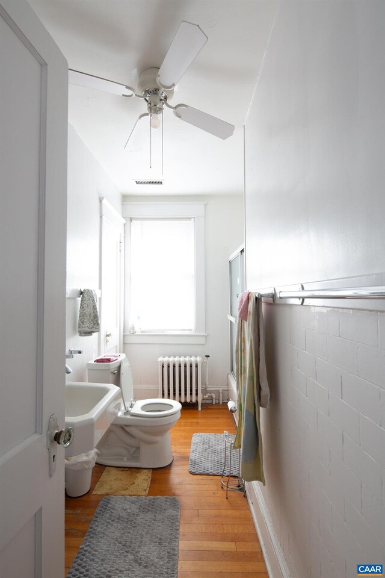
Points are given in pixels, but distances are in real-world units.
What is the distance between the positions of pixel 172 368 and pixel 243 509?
1.94m

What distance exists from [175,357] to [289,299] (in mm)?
2814

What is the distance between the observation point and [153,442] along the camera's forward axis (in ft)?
8.34

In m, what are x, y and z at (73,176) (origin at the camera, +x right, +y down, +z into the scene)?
(-0.91, -0.86, 2.48)

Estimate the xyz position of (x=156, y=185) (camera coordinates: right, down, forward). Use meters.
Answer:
(-0.41, -1.17, 3.65)

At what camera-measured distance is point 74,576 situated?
5.02 ft

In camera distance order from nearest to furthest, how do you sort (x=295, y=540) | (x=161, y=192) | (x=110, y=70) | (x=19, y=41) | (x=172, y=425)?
1. (x=19, y=41)
2. (x=295, y=540)
3. (x=110, y=70)
4. (x=172, y=425)
5. (x=161, y=192)

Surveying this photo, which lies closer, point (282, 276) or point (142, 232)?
point (282, 276)

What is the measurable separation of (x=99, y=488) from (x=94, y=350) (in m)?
1.09

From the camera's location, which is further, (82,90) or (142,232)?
(142,232)

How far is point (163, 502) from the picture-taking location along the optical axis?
2107 millimetres

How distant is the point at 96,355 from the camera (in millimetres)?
2980

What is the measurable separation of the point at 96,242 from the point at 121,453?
72.5 inches

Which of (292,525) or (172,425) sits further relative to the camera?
(172,425)

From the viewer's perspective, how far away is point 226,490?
7.34 feet

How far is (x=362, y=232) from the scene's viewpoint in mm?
705

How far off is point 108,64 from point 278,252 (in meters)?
1.41

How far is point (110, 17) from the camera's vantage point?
147 cm

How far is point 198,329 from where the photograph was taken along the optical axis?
13.3 feet

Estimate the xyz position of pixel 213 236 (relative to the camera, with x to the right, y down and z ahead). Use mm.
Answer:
(270, -666, 4109)

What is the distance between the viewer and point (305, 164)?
1.07 metres

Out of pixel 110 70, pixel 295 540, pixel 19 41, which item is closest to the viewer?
pixel 19 41

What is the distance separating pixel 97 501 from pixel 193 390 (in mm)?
1800
